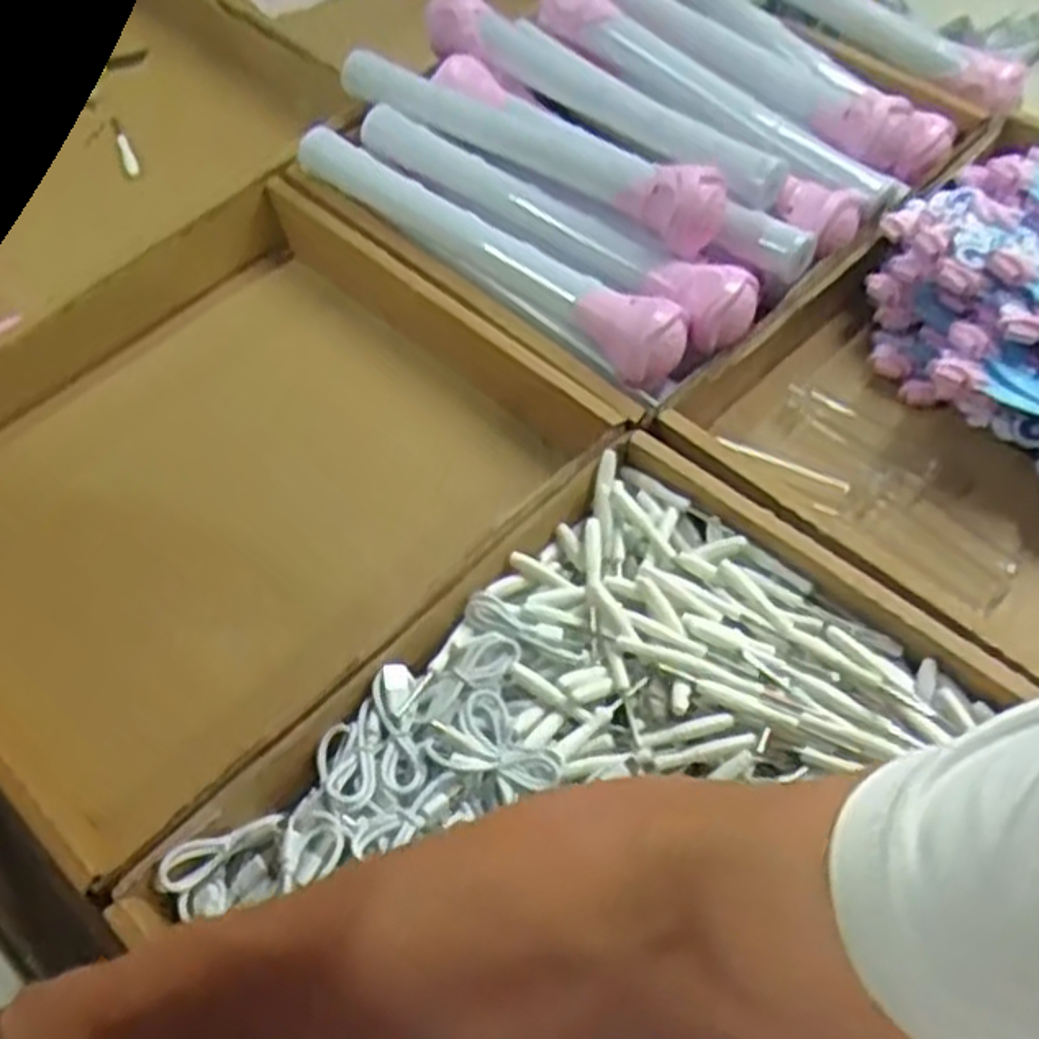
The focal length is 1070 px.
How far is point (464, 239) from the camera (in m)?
0.677
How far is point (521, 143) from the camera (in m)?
0.691
